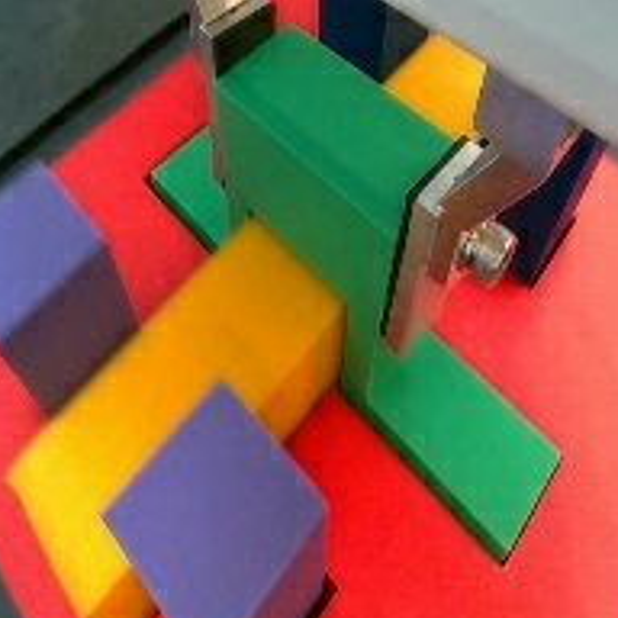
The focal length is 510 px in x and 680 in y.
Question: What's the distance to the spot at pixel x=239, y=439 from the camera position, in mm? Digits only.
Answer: 95

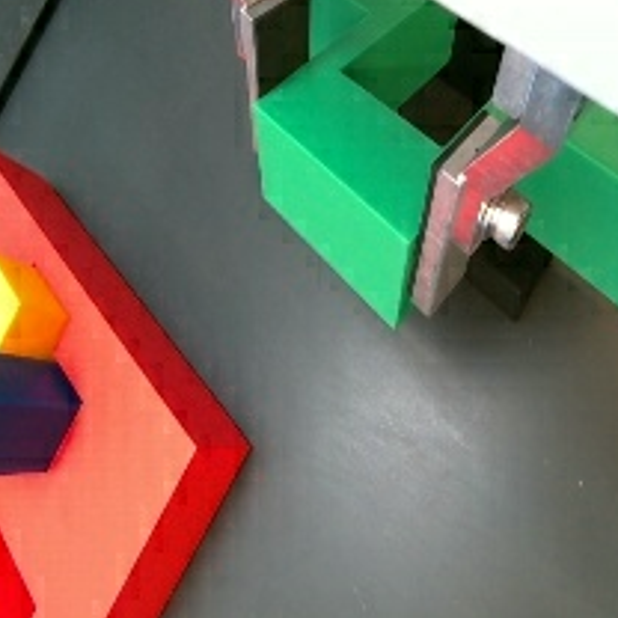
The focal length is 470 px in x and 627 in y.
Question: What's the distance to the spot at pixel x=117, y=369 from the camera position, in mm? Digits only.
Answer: 229

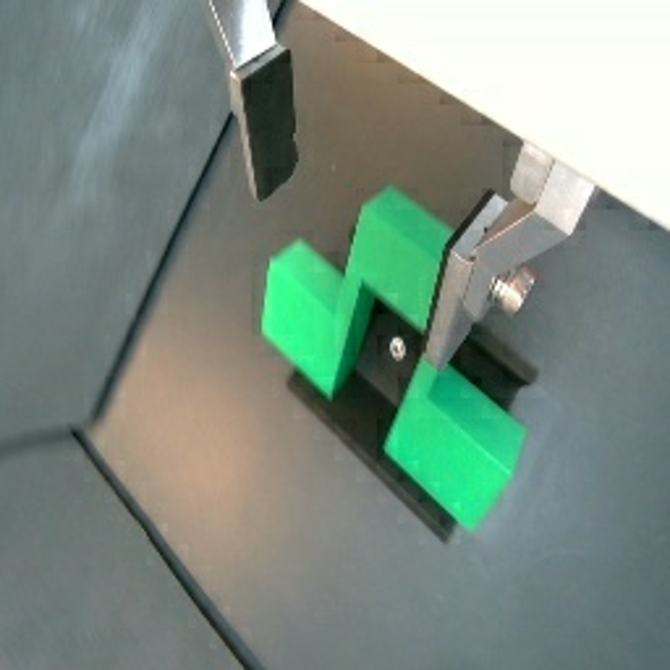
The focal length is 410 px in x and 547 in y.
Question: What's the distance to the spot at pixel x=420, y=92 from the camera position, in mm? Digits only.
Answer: 290

